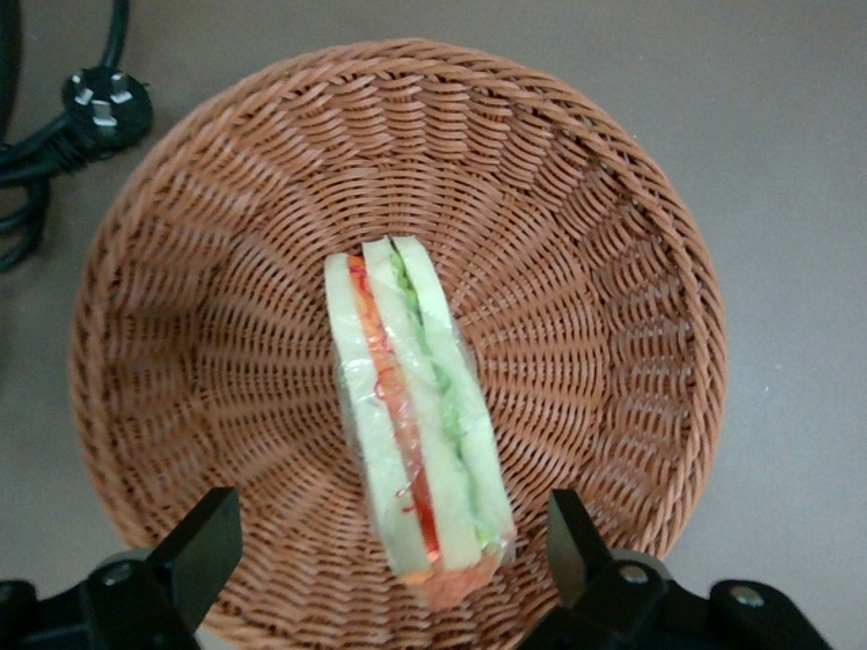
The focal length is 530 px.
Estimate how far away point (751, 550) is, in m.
0.30
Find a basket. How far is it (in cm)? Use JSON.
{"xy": [611, 272], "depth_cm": 26.1}
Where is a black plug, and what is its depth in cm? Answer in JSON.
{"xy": [106, 103], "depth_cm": 24.6}
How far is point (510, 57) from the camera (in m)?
0.28
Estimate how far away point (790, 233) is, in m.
0.29
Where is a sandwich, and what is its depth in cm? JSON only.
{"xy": [413, 419], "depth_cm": 19.0}
